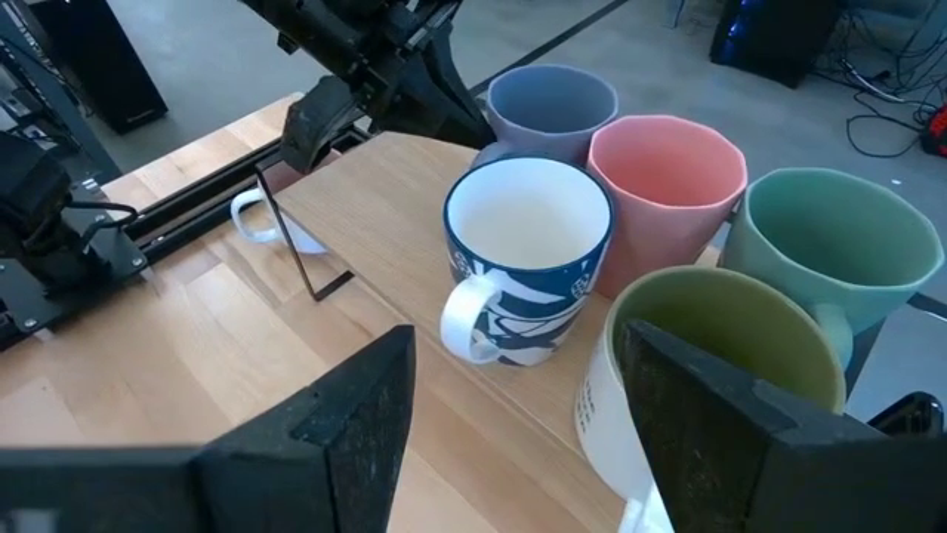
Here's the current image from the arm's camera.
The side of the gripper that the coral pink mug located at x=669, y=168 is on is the right.
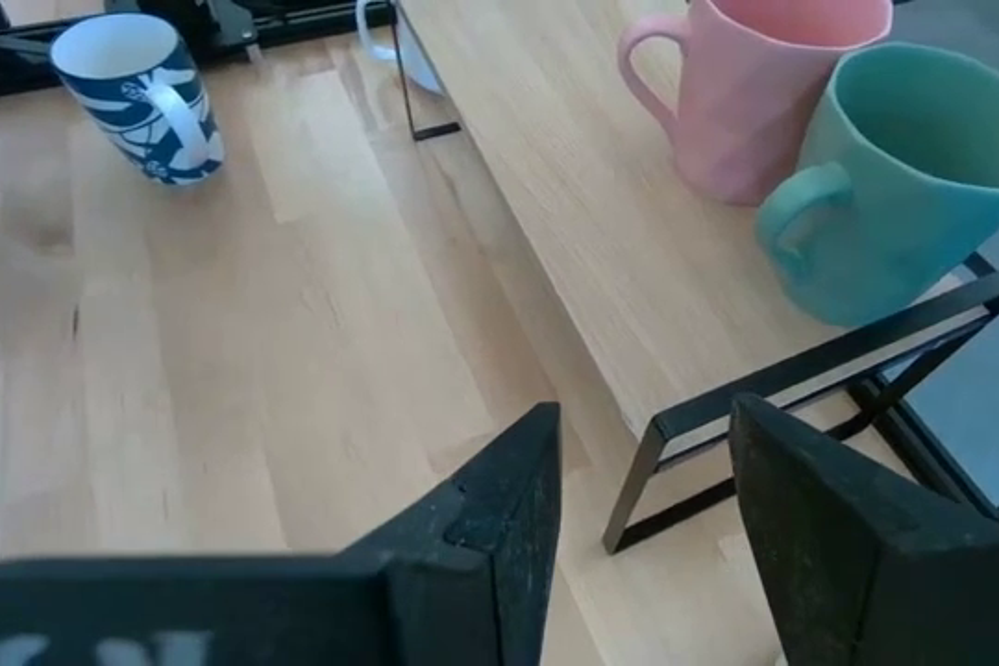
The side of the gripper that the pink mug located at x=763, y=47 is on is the right.
